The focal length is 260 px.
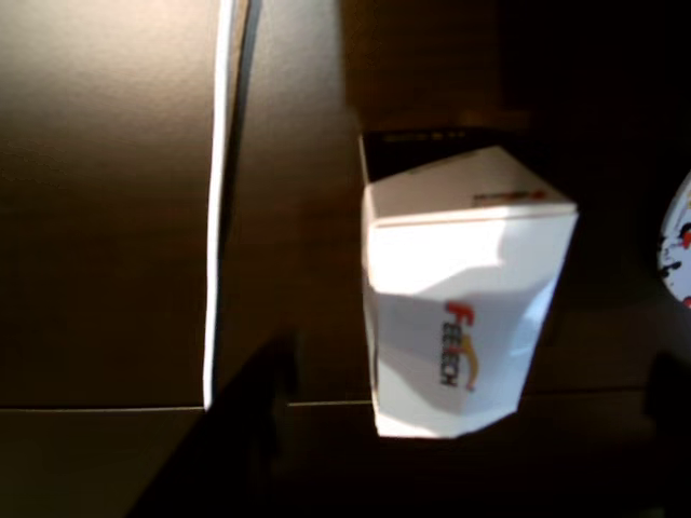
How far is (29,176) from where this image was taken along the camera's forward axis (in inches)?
4.69

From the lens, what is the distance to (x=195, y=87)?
106 mm

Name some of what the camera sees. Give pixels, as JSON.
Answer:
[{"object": "carton", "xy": [465, 290]}]

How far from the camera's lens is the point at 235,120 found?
0.364 ft
